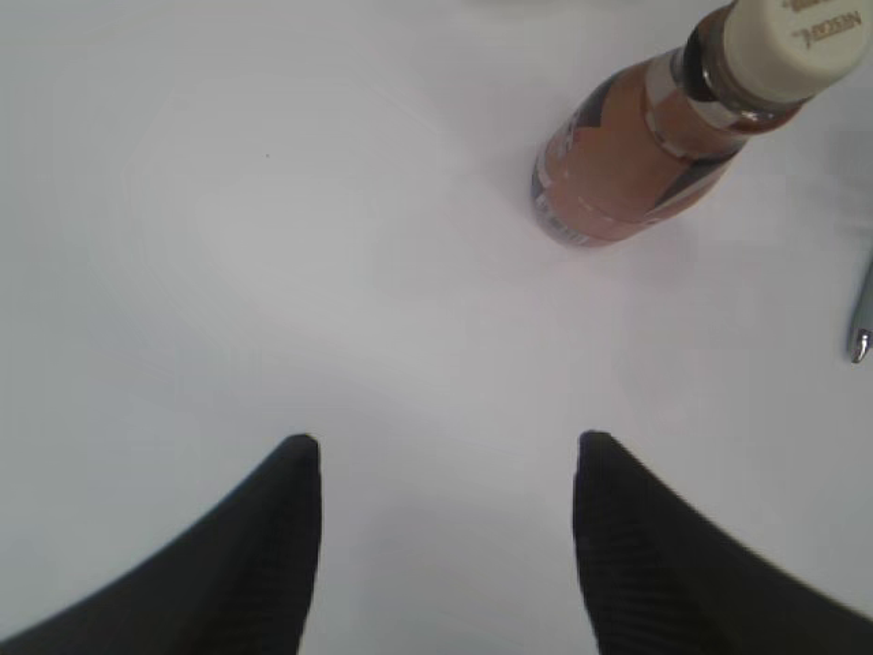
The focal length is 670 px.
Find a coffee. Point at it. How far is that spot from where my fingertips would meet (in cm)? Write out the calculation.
Where the fingertips would meet: pixel (449, 482), depth ≈ 12.0 cm
Coffee: pixel (656, 128), depth ≈ 20.9 cm
Forward = object depth - fingertip depth = 20.9 - 12.0 = 8.9 cm
Right of the fingertips ≈ 6.6 cm
Down from the fingertips ≈ -8.6 cm
Straight-line distance = sqrt(forward^2 + right^2 + down^2) = sqrt(8.9^2 + 6.6^2 + (-8.6)^2) = 14.0 cm
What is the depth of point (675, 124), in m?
0.20
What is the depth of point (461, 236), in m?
0.31
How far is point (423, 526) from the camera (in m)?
0.29
